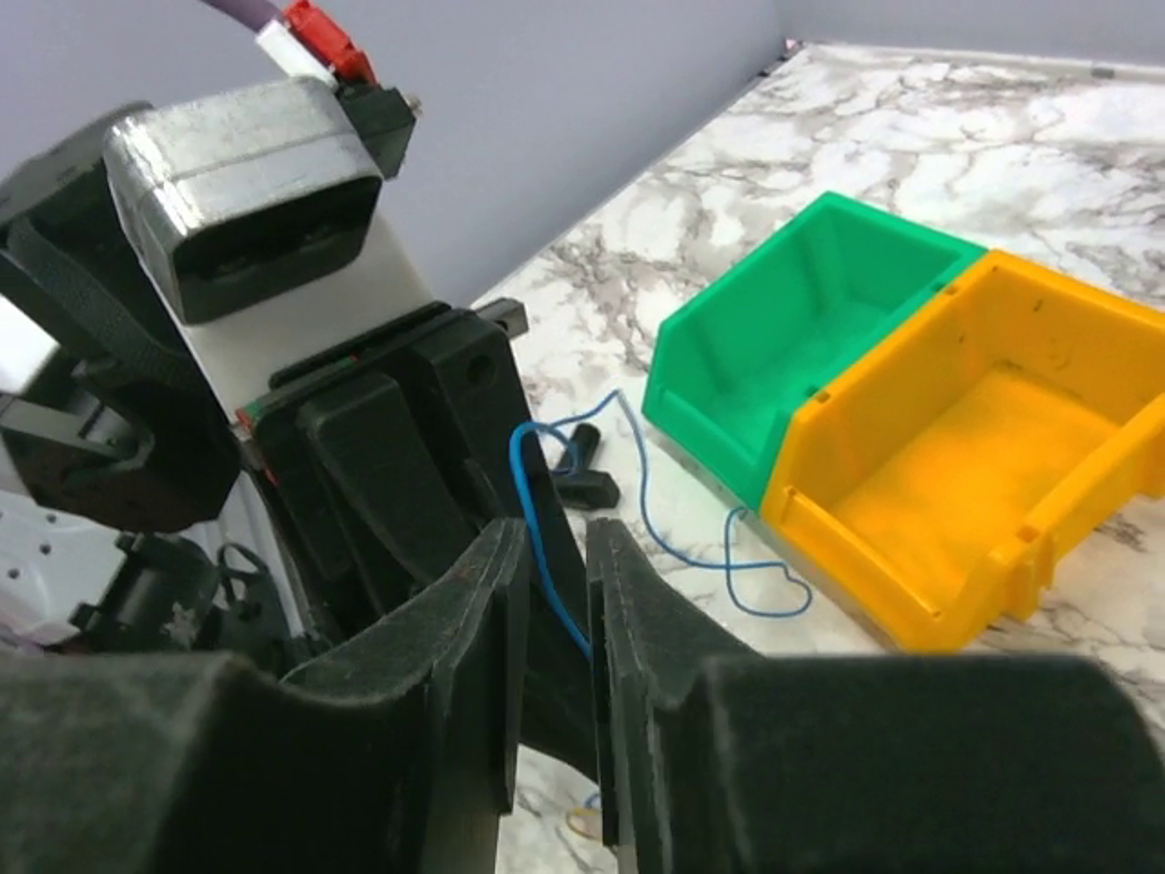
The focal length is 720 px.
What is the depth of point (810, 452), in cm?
36.4
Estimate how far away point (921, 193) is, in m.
0.538
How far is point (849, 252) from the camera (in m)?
0.458
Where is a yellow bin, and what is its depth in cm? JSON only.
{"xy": [936, 481], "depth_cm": 38.7}
